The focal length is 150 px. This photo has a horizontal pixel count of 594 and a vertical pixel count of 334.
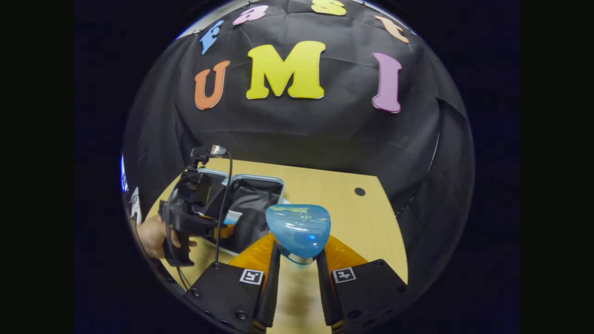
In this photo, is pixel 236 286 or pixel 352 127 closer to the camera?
pixel 236 286

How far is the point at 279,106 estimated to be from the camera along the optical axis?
62.4 centimetres

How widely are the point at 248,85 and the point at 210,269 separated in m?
0.789

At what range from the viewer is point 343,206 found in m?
0.565

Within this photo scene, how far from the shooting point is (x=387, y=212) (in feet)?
1.715

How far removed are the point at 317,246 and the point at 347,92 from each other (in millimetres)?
685

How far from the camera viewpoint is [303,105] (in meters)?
0.606

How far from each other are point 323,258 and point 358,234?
1.414ft

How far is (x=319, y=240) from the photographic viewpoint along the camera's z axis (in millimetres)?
95

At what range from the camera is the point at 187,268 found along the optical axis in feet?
0.999

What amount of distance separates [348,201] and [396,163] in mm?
413

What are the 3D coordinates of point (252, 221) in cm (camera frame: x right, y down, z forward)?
(-13.7, 14.9, 46.2)

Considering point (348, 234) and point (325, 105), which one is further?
point (325, 105)

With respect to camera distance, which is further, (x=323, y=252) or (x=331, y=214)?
(x=331, y=214)

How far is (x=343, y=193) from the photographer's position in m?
0.626

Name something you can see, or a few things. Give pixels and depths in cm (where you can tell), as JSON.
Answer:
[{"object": "table", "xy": [352, 222], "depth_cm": 49.5}, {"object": "rounded translucent blue bottle", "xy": [298, 229], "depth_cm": 9.8}, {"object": "suitcase", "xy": [260, 177]}]

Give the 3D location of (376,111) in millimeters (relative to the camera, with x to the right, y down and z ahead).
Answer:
(372, -361, 554)

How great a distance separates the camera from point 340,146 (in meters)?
0.707
